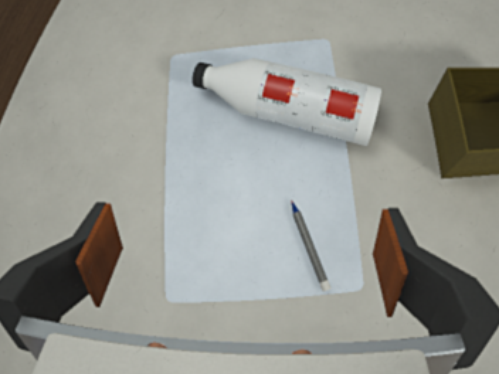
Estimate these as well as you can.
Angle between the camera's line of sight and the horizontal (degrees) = 72
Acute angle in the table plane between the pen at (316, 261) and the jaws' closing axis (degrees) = 69
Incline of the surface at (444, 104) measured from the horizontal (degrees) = 90
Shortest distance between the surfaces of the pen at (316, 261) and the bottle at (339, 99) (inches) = 3
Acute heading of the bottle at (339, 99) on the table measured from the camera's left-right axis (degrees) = 19
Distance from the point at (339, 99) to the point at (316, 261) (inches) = 6
